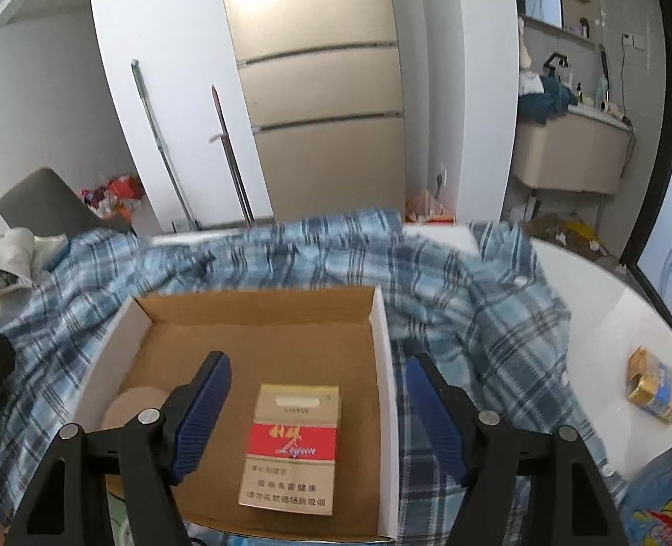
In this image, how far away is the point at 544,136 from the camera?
36.73 inches

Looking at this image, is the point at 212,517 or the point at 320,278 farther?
the point at 320,278

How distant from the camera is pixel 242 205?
1.33 meters

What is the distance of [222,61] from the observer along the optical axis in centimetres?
111.9

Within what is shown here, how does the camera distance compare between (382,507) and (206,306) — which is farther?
(206,306)

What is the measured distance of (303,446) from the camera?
0.526ft

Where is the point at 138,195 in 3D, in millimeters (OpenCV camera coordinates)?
(-1883, -758, 2373)

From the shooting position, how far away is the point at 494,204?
3.942ft

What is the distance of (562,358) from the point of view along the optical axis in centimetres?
19.0

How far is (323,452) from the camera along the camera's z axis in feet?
0.52

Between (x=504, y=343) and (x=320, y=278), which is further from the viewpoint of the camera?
(x=320, y=278)

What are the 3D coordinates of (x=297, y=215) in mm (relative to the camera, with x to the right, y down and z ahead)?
(-148, -228, 1166)

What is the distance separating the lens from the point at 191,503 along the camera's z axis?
0.473ft

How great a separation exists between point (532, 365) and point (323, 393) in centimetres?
14.4

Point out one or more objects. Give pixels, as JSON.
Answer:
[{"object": "white table", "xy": [610, 302]}, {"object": "small gold-and-blue box", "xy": [656, 387]}]

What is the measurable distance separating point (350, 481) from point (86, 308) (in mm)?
354

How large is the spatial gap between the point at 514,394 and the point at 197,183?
5.859 feet

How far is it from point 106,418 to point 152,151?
5.632 ft
